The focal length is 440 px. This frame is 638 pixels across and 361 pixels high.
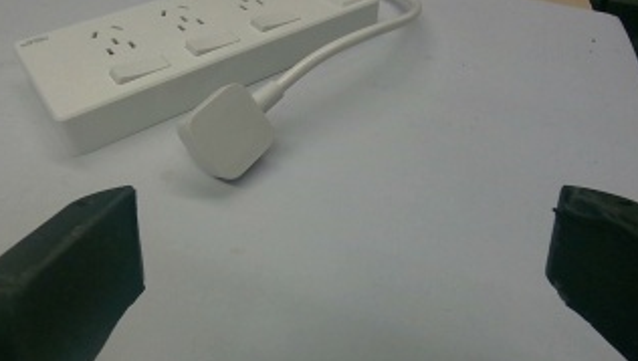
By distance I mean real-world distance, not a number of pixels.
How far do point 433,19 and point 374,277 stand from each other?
22.8 cm

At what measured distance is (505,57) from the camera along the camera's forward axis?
298 mm

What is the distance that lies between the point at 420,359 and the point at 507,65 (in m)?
0.212

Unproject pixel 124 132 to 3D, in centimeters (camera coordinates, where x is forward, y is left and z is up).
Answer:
(22.6, 10.2, 2.5)

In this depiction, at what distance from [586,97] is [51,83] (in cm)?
30.4

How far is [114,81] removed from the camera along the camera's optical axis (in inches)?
8.67

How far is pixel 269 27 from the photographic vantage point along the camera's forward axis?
0.260 metres

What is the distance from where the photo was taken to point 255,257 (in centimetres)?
18.3

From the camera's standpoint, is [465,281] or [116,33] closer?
[465,281]

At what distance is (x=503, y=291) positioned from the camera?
0.179 meters

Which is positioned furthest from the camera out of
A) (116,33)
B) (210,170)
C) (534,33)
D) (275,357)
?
(534,33)

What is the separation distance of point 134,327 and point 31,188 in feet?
0.311

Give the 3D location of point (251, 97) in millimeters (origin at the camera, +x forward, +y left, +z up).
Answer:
(203, 32, 39)

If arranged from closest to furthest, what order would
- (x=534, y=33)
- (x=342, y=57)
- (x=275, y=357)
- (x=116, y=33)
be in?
(x=275, y=357) < (x=116, y=33) < (x=342, y=57) < (x=534, y=33)

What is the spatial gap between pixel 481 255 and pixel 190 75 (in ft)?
0.556

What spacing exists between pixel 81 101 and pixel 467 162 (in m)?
0.195

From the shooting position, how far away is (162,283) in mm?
173

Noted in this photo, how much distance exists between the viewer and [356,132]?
239 mm

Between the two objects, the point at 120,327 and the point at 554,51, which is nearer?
the point at 120,327

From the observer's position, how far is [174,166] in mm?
216

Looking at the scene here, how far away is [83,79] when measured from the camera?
0.725ft

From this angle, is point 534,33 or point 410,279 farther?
point 534,33

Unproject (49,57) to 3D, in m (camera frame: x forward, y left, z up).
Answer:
(0.233, 0.148, 0.068)
